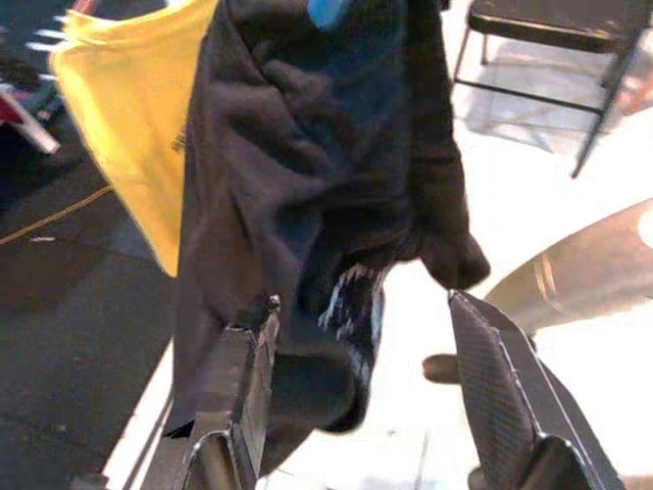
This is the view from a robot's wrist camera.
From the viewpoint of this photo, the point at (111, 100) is 39.5 centimeters away.
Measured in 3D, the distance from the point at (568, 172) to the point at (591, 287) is 93.6 centimeters.
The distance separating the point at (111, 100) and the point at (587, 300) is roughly 50.4 centimeters.
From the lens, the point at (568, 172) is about 117.5 centimeters away.
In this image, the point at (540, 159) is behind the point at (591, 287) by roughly 81.7 centimeters.
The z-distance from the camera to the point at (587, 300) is 40.0 centimeters.
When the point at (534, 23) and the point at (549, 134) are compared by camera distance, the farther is the point at (549, 134).
